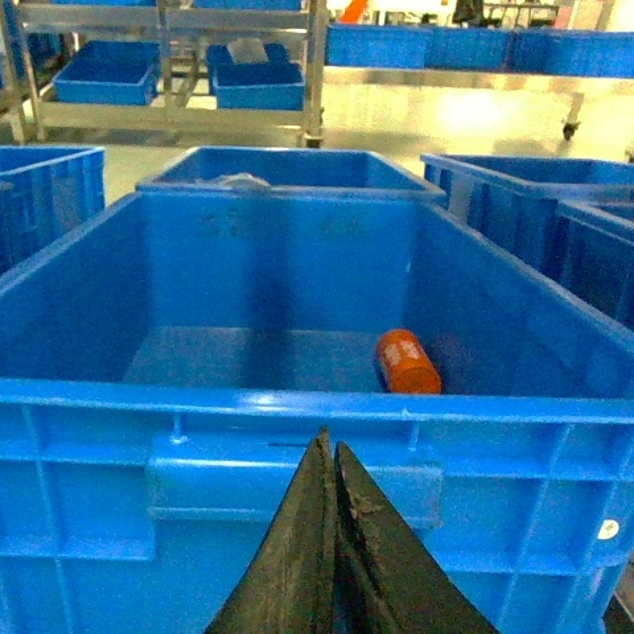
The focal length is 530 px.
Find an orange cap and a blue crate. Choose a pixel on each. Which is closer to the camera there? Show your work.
Orange cap: at (408, 370), depth ≈ 46.6 cm
Blue crate: at (106, 416), depth ≈ 18.3 cm
Comparison: 18.3 < 46.6
Answer: blue crate
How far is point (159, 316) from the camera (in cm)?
61.0
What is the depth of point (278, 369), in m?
0.548
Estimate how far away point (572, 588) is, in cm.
21.4
